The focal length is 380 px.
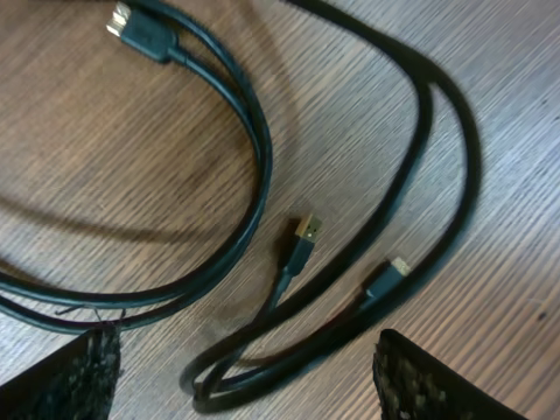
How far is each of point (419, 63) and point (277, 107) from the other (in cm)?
8.3

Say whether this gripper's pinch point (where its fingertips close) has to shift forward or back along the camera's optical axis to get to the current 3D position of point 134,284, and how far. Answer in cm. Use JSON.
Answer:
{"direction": "forward", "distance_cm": 7.6}

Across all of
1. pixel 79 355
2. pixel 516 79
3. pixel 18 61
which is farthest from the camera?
pixel 516 79

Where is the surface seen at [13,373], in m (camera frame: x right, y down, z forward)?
(-0.119, 0.073, 0.159)

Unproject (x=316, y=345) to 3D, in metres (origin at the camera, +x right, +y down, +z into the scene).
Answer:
(0.019, 0.073, 0.206)

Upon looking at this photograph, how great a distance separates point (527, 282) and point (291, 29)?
21.1cm

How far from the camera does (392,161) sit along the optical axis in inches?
8.11

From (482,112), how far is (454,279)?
0.097 m

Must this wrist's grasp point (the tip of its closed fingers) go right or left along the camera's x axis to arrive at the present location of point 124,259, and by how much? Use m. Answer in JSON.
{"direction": "left", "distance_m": 0.063}

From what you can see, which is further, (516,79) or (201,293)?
(516,79)

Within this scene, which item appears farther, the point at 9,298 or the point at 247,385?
the point at 247,385

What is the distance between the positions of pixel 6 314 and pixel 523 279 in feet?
0.933

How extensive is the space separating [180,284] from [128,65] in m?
0.100

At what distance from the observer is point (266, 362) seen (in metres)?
0.197

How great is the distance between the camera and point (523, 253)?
244 mm

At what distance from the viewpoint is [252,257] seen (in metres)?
0.188

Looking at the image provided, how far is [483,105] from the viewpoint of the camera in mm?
220

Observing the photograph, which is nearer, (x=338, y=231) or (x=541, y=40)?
(x=338, y=231)

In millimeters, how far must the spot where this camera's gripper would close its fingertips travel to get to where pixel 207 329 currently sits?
98

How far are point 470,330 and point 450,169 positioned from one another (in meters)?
0.101

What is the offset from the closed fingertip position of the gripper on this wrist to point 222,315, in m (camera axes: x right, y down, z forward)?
(-0.021, 0.019, 0.092)

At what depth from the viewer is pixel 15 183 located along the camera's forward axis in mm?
150

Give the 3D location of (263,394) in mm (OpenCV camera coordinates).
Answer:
(-9, 98, 199)

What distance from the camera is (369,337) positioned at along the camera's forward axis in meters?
0.216

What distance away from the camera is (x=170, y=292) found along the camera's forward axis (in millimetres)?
173

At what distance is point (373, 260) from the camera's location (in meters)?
0.210

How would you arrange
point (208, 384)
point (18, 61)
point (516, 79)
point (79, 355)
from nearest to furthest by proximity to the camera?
1. point (79, 355)
2. point (18, 61)
3. point (208, 384)
4. point (516, 79)
